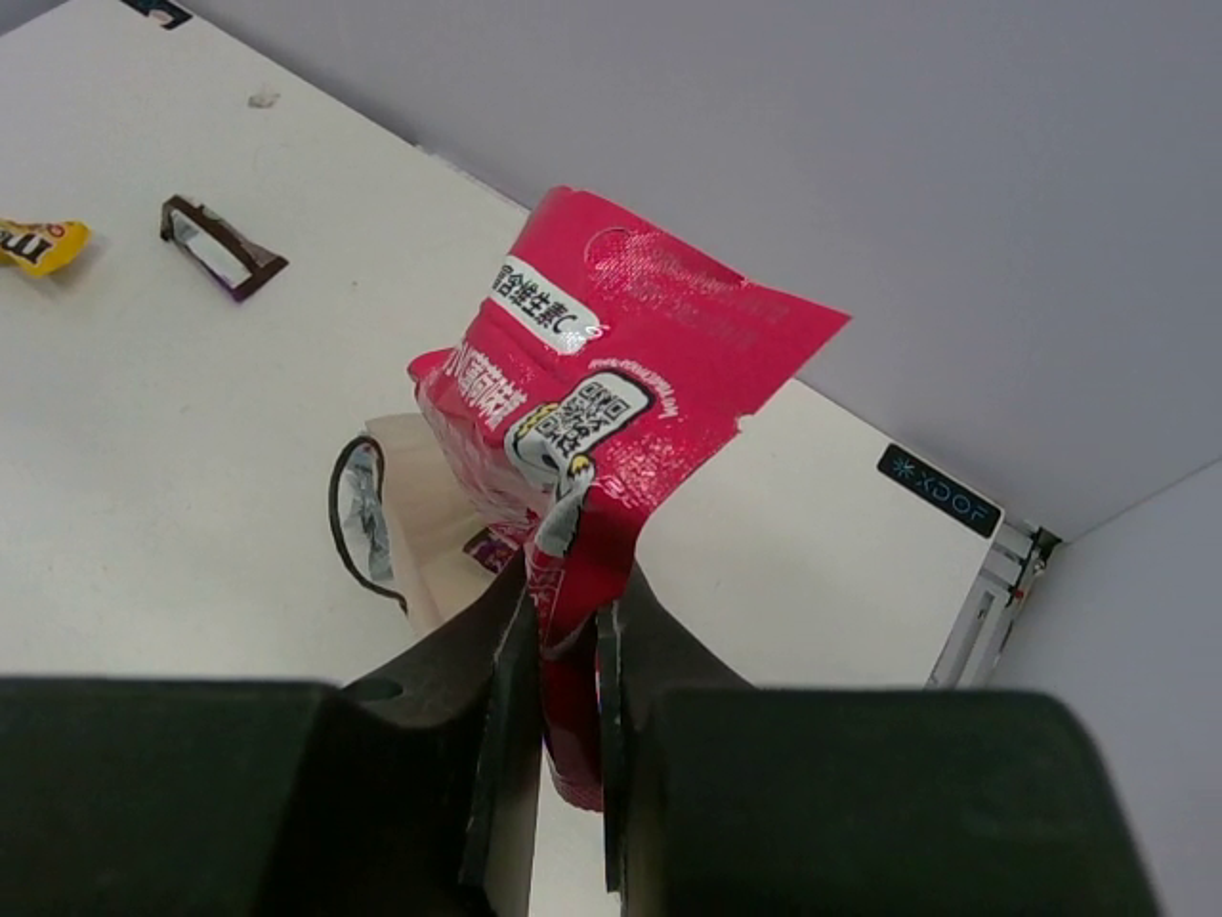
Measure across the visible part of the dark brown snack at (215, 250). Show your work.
True span ≈ 10.5 cm
Opposite edges: (162, 216), (263, 281)
Apparent span = √((263 − 162)² + (281 − 216)²) = 120 px
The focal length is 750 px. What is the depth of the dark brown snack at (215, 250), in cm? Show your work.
Distance = focal length × true span ÷ apparent span = 750 × 10.5 ÷ 120 = 65.6 cm
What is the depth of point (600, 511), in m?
0.086
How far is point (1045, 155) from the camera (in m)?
0.420
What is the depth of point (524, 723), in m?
0.099
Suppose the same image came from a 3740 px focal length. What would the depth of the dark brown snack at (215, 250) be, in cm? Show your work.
Distance = focal length × true span ÷ apparent span = 3740 × 10.5 ÷ 120 = 327.2 cm
